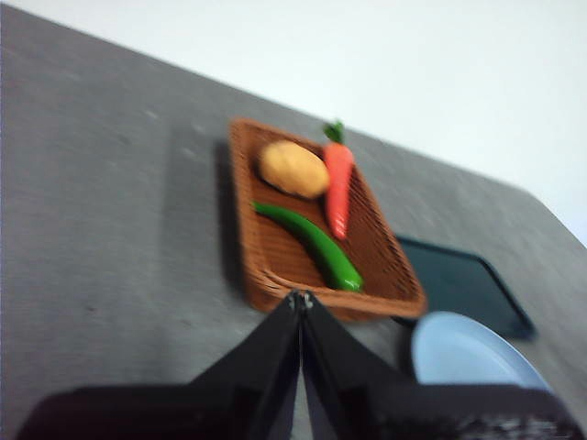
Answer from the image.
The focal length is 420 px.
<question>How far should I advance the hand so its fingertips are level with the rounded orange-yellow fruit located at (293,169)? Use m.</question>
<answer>0.388 metres</answer>
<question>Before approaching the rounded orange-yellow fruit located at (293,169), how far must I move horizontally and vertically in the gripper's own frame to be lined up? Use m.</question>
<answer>Left by 0.009 metres, down by 0.047 metres</answer>
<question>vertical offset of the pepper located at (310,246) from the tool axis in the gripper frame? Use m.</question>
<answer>Down by 0.114 metres</answer>
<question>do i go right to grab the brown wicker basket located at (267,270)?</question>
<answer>No</answer>
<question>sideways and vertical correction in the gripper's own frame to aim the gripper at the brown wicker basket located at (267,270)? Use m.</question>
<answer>Left by 0.027 metres, down by 0.083 metres</answer>
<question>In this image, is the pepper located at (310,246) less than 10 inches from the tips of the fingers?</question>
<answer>No</answer>
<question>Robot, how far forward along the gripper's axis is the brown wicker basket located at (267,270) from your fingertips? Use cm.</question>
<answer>19.2 centimetres</answer>
